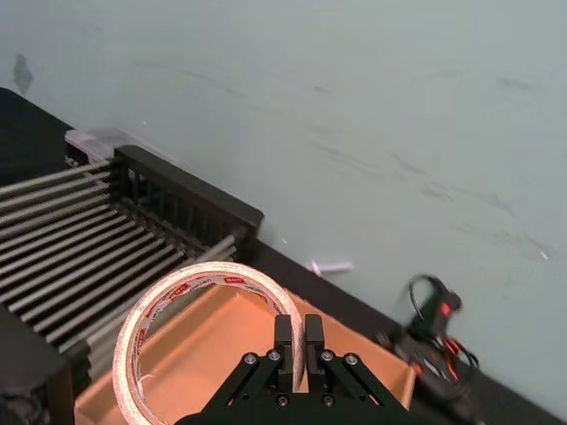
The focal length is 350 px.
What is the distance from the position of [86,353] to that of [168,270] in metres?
0.182

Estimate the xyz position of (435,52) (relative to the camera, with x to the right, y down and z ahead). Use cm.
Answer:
(14.3, -15.8, 33.1)

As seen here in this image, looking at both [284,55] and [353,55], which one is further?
[284,55]

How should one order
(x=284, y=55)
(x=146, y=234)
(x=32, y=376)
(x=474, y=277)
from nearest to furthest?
(x=32, y=376) → (x=474, y=277) → (x=284, y=55) → (x=146, y=234)

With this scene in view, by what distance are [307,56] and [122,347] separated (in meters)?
0.351

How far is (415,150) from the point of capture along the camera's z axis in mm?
368

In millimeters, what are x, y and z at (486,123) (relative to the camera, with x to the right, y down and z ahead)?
(190, -89, 327)

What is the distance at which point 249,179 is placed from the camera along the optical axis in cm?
49.5

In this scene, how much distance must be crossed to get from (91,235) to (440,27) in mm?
430

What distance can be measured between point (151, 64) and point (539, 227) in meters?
0.541

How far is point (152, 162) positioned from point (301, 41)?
22.9 cm

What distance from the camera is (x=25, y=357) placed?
19.4 centimetres

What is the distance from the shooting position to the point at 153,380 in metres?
0.290

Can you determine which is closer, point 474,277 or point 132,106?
point 474,277

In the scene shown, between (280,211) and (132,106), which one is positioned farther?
(132,106)

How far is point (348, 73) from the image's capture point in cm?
37.7

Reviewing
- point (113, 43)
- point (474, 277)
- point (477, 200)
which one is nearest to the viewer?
point (477, 200)

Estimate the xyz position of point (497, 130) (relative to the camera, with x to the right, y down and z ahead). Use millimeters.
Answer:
(199, -82, 325)

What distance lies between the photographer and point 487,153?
335 mm

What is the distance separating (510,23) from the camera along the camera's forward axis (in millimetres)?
296

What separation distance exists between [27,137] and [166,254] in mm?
383

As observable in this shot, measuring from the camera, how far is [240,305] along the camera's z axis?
0.387 meters

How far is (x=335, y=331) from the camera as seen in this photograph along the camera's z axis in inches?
13.96
